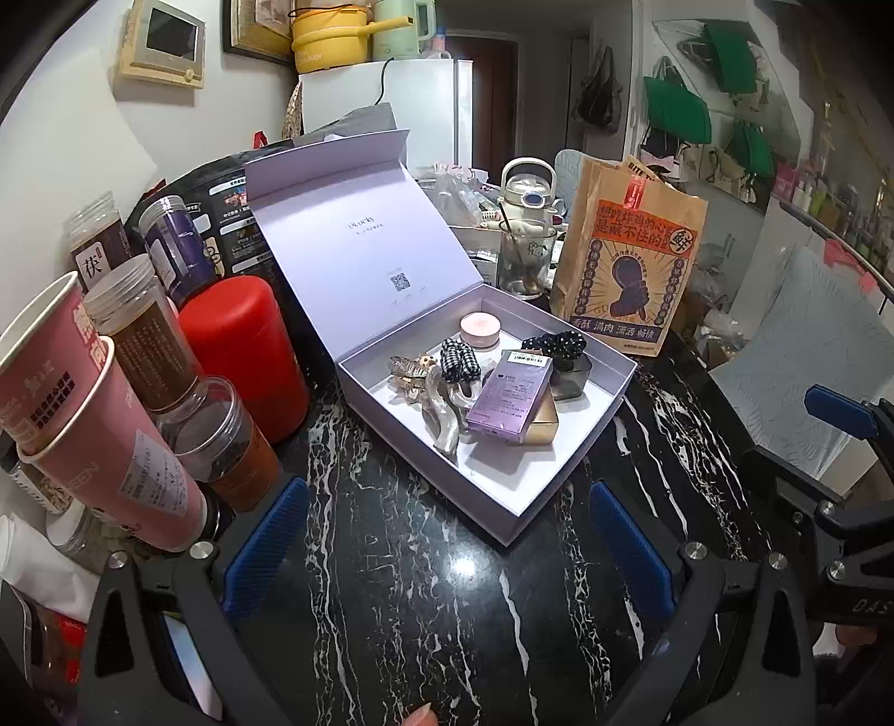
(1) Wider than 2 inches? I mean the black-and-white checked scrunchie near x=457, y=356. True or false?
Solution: False
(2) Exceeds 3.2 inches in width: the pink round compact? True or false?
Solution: False
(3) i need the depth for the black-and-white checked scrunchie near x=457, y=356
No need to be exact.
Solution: 13 inches
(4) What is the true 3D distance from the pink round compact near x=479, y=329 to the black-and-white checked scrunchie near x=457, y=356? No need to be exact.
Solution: 4 inches
